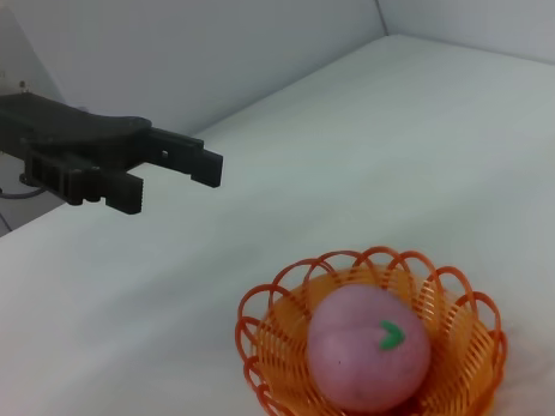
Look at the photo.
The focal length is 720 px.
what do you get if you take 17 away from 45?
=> it's 28
Depth to the peach at (367, 349), please.
=> In this image, the depth of the peach at (367, 349) is roughly 37.5 centimeters.
How far does the point at (554, 73) lie from the point of view of this shot?
=> The picture puts the point at (554, 73) at a depth of 65.2 centimeters.
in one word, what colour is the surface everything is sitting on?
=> white
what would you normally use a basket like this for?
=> it's normally used for holding or serving things like fruit or bread.
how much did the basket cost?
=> i can't tell its price from a photo.
